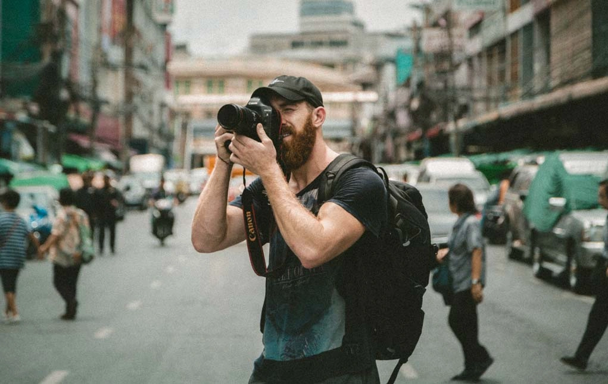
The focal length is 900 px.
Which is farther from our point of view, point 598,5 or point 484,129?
point 484,129

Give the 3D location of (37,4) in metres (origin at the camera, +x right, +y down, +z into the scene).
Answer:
(-13.47, -9.49, 45.22)

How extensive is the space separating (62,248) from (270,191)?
825 centimetres

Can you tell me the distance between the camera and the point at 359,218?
2.96 meters

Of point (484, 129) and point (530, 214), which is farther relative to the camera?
point (484, 129)

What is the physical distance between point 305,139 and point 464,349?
15.4ft

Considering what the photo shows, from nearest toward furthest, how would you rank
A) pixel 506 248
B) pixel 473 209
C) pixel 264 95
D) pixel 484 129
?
pixel 264 95, pixel 473 209, pixel 506 248, pixel 484 129

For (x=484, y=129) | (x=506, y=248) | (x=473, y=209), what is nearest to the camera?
(x=473, y=209)

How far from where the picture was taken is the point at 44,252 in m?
10.3

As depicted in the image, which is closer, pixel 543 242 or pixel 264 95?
pixel 264 95

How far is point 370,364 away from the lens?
3.12 m

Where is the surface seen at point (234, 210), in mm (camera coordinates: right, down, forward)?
(-268, 70, 3475)

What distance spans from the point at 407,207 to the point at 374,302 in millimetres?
357

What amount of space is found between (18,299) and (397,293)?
34.1ft

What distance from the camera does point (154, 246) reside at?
2292 cm

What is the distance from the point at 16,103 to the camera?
3888 cm

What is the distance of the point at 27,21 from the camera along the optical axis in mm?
44938

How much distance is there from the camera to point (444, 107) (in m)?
50.1

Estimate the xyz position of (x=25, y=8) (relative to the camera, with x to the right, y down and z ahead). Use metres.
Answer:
(-14.00, -9.25, 45.06)

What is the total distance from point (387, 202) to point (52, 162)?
41766 millimetres

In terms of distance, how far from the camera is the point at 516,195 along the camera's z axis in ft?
60.6

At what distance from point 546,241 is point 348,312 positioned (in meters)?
12.3

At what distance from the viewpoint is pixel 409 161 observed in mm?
73750
